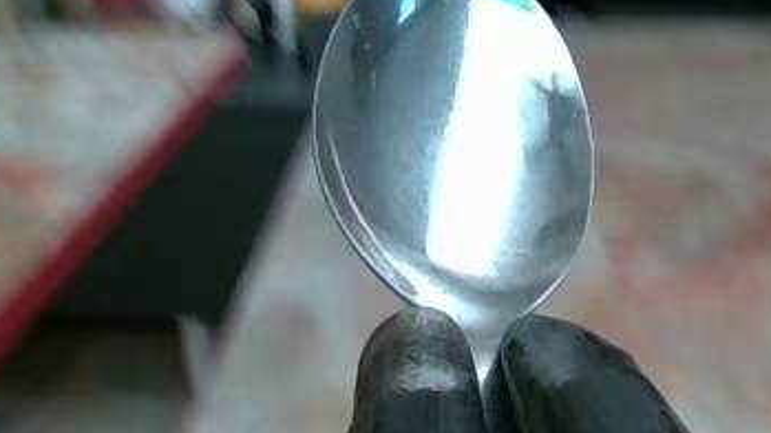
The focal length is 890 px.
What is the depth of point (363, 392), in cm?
8.1
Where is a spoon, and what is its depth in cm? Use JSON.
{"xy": [453, 127], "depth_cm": 12.2}
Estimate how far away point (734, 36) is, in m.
0.902
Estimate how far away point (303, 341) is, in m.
0.337
